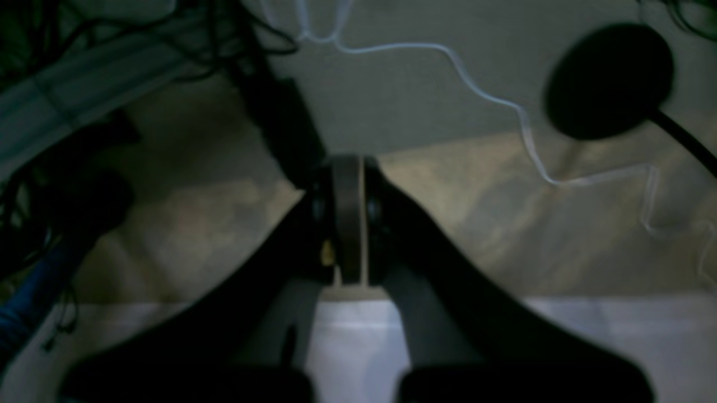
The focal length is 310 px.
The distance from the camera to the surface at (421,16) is 0.222 metres.
